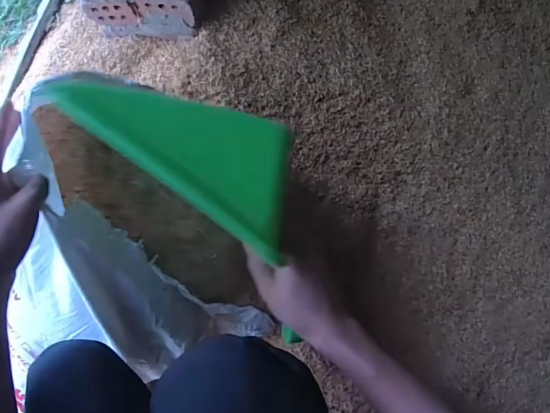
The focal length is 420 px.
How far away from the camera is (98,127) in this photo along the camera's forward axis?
1.003ft

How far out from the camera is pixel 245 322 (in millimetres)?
556

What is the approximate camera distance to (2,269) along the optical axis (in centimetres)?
27.3

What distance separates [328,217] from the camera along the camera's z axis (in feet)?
2.193

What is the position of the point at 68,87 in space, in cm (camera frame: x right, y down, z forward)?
(-16.6, -10.6, 30.9)

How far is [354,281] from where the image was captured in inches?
26.30

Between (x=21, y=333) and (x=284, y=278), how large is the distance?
380 mm

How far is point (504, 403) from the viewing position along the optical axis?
573 mm

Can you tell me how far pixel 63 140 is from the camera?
1.437ft

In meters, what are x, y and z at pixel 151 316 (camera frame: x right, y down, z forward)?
(-0.146, 0.128, 0.468)

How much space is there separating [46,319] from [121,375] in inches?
7.92

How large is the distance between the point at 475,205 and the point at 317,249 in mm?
293

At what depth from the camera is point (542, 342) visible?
0.594 metres

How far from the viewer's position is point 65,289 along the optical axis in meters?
0.436

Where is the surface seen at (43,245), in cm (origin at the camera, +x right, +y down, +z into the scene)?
(-25.8, 3.6, 41.5)

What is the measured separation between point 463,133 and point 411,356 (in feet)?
1.261
